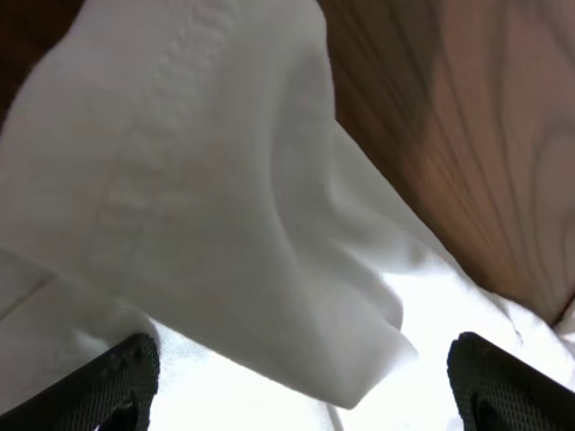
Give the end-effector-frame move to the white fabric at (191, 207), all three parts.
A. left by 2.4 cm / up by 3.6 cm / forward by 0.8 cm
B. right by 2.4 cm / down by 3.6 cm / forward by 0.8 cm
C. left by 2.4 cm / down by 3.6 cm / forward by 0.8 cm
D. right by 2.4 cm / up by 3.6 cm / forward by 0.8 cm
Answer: A. left by 2.4 cm / up by 3.6 cm / forward by 0.8 cm
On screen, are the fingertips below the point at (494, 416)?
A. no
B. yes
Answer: A. no
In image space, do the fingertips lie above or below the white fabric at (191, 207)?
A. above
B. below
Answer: B. below
